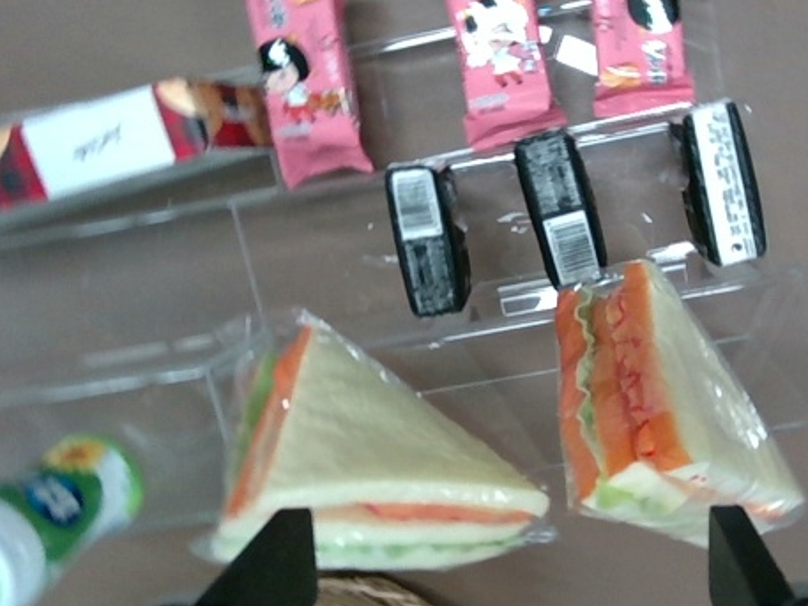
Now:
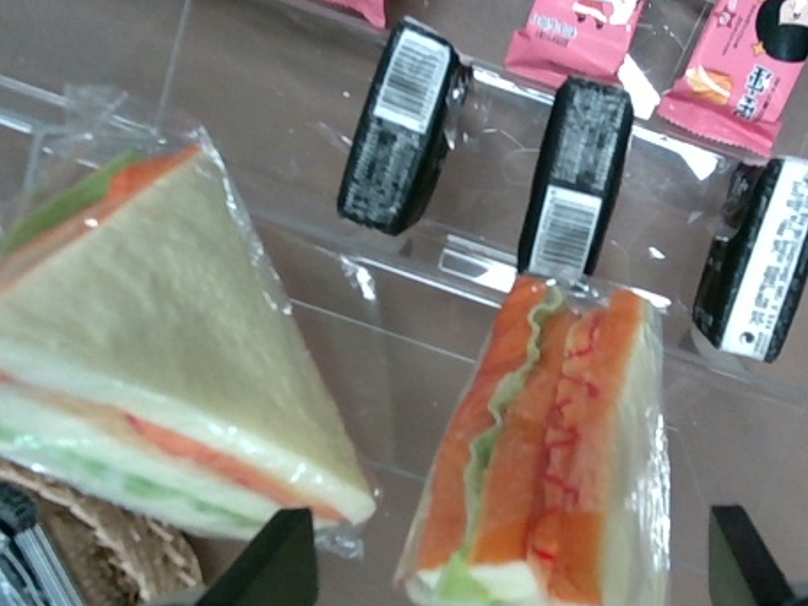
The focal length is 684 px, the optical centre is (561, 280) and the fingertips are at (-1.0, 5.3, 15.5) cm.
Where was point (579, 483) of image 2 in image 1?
[651, 402]
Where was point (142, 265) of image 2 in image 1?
[326, 414]
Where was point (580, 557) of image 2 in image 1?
[667, 440]
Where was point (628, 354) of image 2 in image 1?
[649, 306]
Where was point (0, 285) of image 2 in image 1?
[265, 462]
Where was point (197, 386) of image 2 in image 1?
[396, 468]
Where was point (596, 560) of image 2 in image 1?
[677, 437]
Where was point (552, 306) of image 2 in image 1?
[587, 301]
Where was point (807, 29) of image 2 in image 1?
out of view
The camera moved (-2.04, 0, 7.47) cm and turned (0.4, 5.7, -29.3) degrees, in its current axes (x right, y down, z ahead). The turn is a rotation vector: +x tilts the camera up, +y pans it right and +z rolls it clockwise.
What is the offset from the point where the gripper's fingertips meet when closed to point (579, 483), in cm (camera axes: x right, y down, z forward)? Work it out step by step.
In image 1: (651, 402)
Lens distortion: small
Without the rotation = (651, 402) rotated by (-0.4, -5.7, 29.3) degrees = (513, 418)
Disparity in x = 513 - 579 = -66 px
Pixels from centre = 513 - 561 = -48 px
Depth = (focal length * move right - pixels from centre * move ahead) / disparity = (684 * (-2.04) - (-48) * 7.47) / (-66) = (-1395.36 - (-358.56)) / (-66) = -1036.8 / (-66) = 15.7 cm
Right of the camera = (x - centre x) * depth / focal length = (579 - 561) * 15.7 / 684 = 0.4 cm
Down from the camera = (y - centre y) * depth / focal length = (483 - 280) * 15.7 / 684 = 4.7 cm
From the fingertips = (right, down, depth) - fingertips = (0.4, 4.7, 15.7) - (-1.0, 5.3, 15.5) = (1.4, -0.6, 0.2) cm
Is that point where the fingertips would close? yes
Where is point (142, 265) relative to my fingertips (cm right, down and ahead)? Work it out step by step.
In image 1: (326, 414)
Lens distortion: small
Without the rotation = (326, 414) rotated by (-0.4, -5.7, 29.3) degrees = (210, 269)
Disparity in x = 210 - 142 = 68 px
Pixels from centre = 210 - 561 = -351 px
Depth = (focal length * move right - pixels from centre * move ahead) / disparity = (684 * (-2.04) - (-351) * 7.47) / 68 = (-1395.36 - (-2621.97)) / 68 = 1226.61 / 68 = 18.0 cm
Right of the camera = (x - centre x) * depth / focal length = (142 - 561) * 18.0 / 684 = -11.0 cm
Down from the camera = (y - centre y) * depth / focal length = (265 - 280) * 18.0 / 684 = -0.4 cm
From the fingertips = (right, down, depth) - fingertips = (-11.0, -0.4, 18.0) - (-1.0, 5.3, 15.5) = (-10.0, -5.7, 2.5) cm
Is that point where the fingertips would close? no
